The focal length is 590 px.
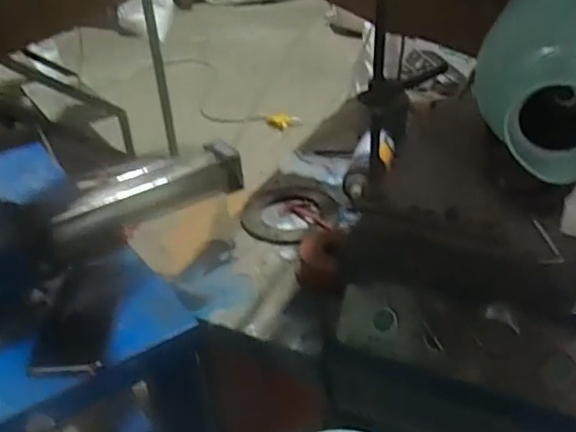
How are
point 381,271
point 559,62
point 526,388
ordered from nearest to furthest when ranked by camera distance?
1. point 559,62
2. point 526,388
3. point 381,271

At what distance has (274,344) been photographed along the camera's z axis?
0.721 metres

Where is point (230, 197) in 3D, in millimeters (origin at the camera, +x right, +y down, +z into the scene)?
(-80, -25, 816)

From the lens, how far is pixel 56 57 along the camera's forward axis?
2.690 meters

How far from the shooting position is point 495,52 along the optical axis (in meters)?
0.481

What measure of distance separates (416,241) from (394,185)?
0.273 feet

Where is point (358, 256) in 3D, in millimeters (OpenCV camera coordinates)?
(79, 46, 659)

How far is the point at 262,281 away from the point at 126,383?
9.35 inches

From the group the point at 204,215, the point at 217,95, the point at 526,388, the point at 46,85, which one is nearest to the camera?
the point at 526,388

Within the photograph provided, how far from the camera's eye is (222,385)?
0.721 m

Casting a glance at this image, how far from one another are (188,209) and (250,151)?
157.0cm

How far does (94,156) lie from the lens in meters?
2.119

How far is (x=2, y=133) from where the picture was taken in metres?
2.505

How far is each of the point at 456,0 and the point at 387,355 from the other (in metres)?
0.471

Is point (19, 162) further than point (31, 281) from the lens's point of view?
Yes

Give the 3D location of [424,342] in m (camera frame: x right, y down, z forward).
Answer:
(0.146, 0.135, 0.626)

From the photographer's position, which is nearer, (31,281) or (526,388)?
(526,388)

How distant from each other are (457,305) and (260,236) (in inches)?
14.08

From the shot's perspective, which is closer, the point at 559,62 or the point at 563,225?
the point at 559,62

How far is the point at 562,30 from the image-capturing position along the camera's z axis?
44.1cm

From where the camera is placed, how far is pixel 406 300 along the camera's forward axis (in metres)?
0.635

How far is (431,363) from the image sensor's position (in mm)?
630

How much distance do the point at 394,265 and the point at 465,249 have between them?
0.257 ft
